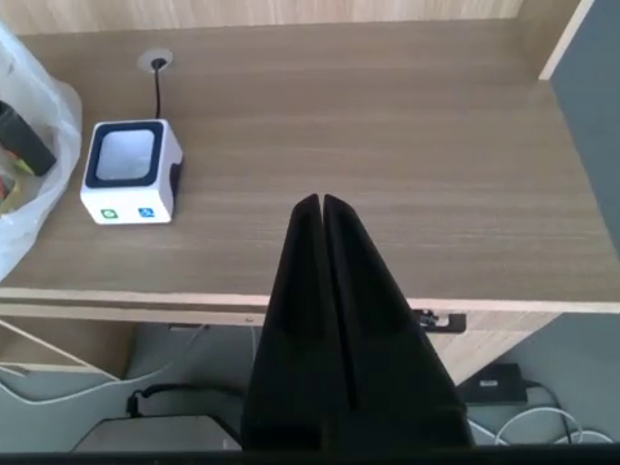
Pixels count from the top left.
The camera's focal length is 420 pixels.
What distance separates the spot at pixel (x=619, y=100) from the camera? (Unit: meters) 1.594 meters or so.
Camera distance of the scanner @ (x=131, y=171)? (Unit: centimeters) About 45.7 centimeters from the camera.
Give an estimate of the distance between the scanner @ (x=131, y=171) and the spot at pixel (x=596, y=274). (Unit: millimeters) About 502 millimeters, straight-line.
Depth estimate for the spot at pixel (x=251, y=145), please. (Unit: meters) It's roughly 0.533 meters from the lens.
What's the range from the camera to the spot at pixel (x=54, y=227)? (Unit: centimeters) Depth: 46.9 centimeters.
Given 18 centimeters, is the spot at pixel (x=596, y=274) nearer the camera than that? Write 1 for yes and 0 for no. 0
